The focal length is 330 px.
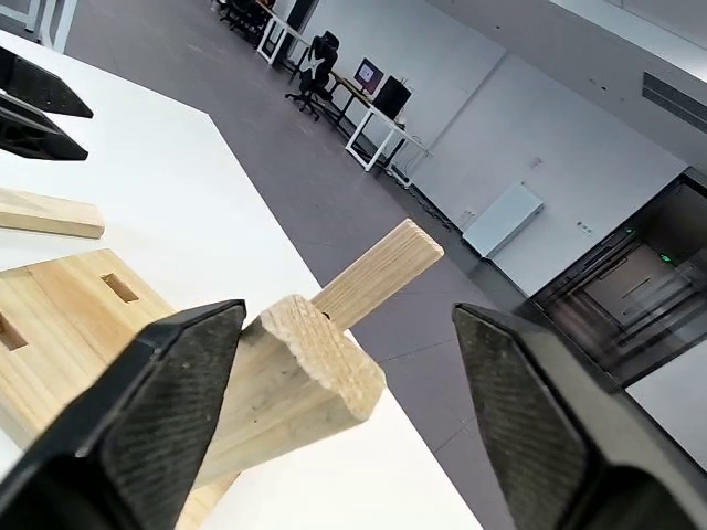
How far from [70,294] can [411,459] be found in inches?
15.18

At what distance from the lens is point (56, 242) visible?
0.324 metres

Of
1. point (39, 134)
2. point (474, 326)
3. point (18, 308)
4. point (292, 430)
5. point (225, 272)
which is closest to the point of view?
point (474, 326)

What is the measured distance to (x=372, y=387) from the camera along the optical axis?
11.1cm

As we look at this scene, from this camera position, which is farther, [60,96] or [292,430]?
[60,96]

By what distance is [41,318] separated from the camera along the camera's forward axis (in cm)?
24.6

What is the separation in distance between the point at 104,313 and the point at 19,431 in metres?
0.102

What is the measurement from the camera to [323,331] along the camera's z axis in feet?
0.384

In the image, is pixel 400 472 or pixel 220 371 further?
pixel 400 472

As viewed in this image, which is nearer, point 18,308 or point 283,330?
point 283,330

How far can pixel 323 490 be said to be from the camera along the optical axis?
0.311m

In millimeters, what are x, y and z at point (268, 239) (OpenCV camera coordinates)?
(-140, -78, 565)

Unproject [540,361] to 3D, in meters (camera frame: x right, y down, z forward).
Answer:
(0.036, 0.014, 0.064)

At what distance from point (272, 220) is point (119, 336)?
38.2 cm

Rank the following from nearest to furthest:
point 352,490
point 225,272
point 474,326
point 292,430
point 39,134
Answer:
point 474,326 → point 292,430 → point 39,134 → point 352,490 → point 225,272

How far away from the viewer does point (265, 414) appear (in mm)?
114

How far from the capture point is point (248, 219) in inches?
22.33

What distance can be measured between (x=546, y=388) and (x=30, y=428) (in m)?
0.279

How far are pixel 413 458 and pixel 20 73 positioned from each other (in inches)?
20.19

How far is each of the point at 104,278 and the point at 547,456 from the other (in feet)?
1.182

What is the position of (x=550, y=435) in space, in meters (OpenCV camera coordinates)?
(0.035, 0.027, 0.060)

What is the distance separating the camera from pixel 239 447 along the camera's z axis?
0.384ft

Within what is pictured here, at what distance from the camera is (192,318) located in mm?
75
